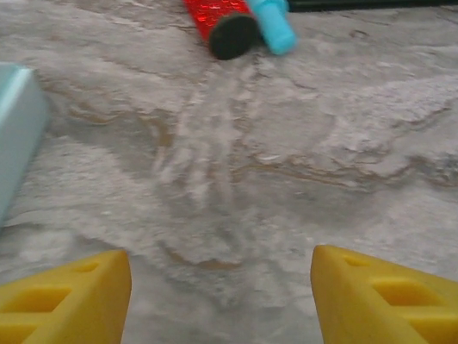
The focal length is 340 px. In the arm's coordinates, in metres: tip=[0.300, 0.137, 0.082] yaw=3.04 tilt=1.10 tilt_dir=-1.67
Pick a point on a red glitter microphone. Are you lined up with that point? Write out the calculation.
Red glitter microphone: pixel (225, 21)
Where the gripper would land if lowered vertically: (220, 313)
Gap right in the image ≈ 0.005 m
Gap up in the image ≈ 0.161 m
Image right, in the arm's axes = (cos(yaw), sin(yaw)) = (cos(3.04), sin(3.04)) = (-0.995, 0.101)
Image up, in the arm's axes = (-sin(yaw), cos(yaw)) = (-0.101, -0.995)
Move = gap right · image right + gap up · image up = 0.005 · (-0.995, 0.101) + 0.161 · (-0.101, -0.995) = (-0.021, -0.160) m
Goal = tip + move = (0.300, 0.137) + (-0.021, -0.160) = (0.279, -0.023) m
Length of the move = √((-0.021)² + (-0.160)²) = 0.161 m
Lined up (within 0.02 m)? 0.161 ≥ 0.02, so no
